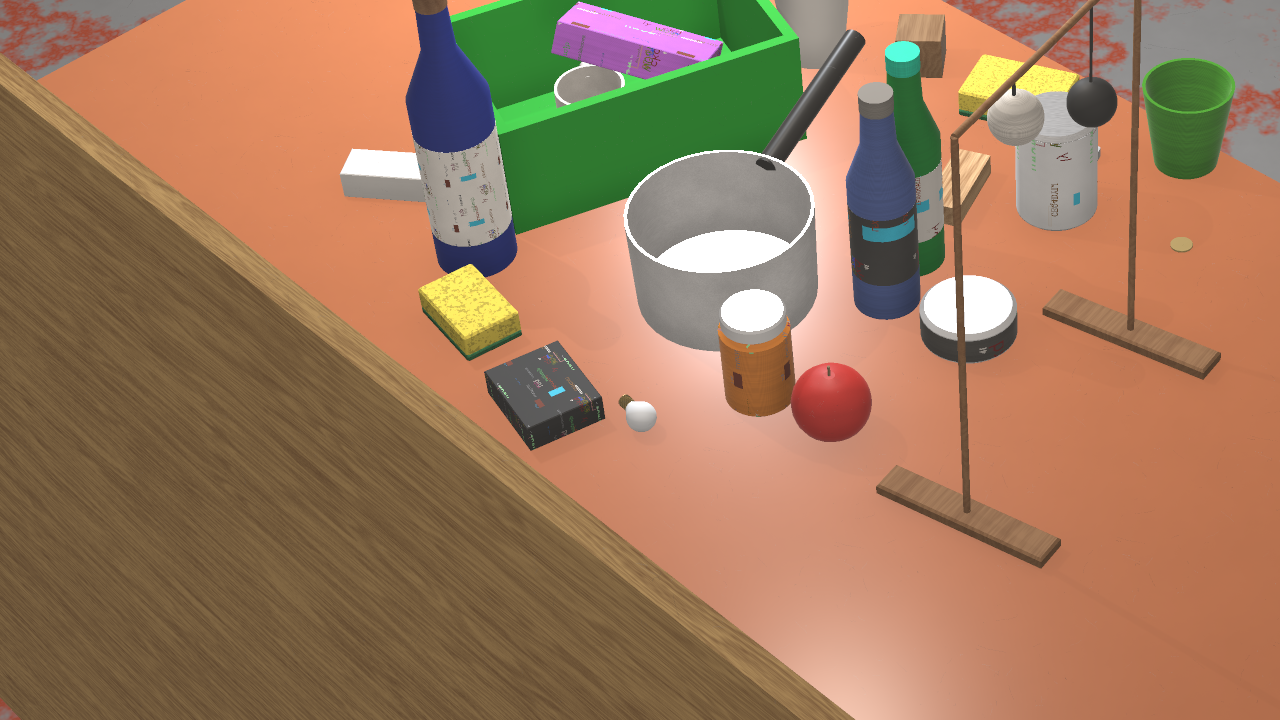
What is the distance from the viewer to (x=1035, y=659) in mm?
2155

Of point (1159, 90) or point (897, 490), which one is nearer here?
point (897, 490)

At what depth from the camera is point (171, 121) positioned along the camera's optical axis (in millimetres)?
2790

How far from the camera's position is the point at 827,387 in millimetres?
2315

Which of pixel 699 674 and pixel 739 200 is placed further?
pixel 739 200

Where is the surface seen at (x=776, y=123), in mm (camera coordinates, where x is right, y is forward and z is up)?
(130, 2637, 226)

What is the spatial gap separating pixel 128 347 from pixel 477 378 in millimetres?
482

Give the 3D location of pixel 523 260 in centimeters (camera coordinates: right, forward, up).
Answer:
(-10.9, 257.3, 9.3)

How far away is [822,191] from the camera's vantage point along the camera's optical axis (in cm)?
260.2

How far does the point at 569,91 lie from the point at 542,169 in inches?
4.70

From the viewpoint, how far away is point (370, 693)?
2.014 metres

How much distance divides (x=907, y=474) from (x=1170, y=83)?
51.5cm

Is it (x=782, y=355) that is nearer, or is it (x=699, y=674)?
(x=699, y=674)

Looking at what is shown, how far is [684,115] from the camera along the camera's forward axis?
2588 millimetres

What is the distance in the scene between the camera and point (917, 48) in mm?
2366

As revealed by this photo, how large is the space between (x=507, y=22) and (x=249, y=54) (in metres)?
0.329

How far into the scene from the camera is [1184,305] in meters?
2.434
